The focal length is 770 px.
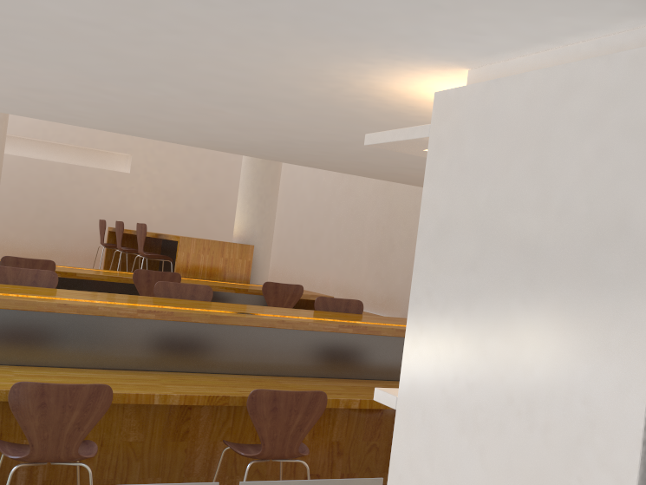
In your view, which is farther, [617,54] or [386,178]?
[386,178]

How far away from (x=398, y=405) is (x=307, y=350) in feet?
11.3

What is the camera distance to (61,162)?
10.1 meters

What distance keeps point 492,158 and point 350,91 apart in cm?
35

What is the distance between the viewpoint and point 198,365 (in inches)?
159

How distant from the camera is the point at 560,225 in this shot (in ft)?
2.36

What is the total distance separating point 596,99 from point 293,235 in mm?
10237

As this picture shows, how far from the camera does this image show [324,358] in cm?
438

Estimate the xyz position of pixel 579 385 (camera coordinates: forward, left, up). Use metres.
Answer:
(0.68, -0.22, -0.13)

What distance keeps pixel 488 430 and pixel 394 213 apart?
7913 mm

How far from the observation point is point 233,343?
13.5 ft

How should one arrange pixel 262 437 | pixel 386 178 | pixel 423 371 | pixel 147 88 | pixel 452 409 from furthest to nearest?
pixel 262 437 > pixel 386 178 > pixel 147 88 > pixel 423 371 > pixel 452 409

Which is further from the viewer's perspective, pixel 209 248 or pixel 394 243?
pixel 394 243

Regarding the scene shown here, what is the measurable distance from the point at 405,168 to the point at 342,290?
757cm

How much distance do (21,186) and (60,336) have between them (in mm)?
6884

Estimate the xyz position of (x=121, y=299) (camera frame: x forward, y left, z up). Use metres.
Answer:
(4.22, 1.11, -0.32)

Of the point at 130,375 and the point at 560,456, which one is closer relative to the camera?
the point at 560,456

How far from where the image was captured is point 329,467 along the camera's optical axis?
437cm

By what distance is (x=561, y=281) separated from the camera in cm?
71

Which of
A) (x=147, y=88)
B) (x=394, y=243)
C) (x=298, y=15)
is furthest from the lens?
(x=394, y=243)

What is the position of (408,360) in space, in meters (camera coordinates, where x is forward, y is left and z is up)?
(0.91, -0.10, -0.14)

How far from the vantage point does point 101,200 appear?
34.2 ft

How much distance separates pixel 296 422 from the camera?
3414 mm
